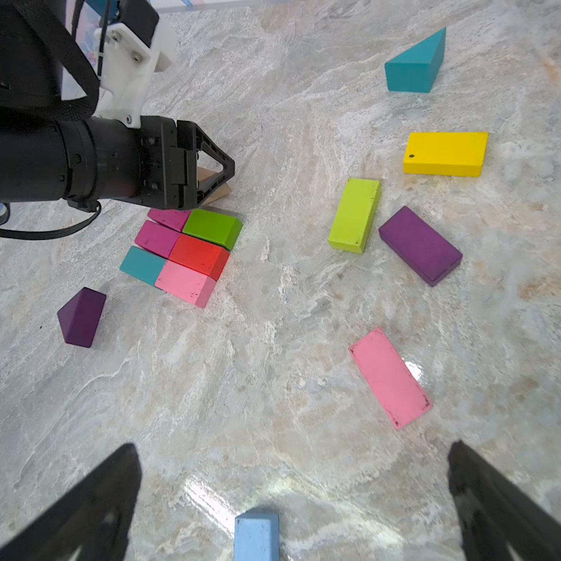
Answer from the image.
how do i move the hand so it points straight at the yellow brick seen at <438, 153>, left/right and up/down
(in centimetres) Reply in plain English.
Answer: Jog 11.4 cm right and 6.0 cm up.
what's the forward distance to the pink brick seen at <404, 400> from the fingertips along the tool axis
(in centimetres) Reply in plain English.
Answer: 9.3 cm.
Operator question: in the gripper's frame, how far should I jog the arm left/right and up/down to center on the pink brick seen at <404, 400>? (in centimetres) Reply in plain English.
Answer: Move the gripper 6.9 cm right and 7.3 cm down.
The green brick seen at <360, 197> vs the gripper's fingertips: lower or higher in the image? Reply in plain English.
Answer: In the image, the green brick seen at <360, 197> appears higher than the gripper's fingertips.
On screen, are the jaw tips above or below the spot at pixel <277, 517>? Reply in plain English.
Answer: The jaw tips appear above the spot at pixel <277, 517> in the shot.
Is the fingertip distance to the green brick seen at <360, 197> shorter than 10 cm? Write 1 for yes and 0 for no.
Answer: 0
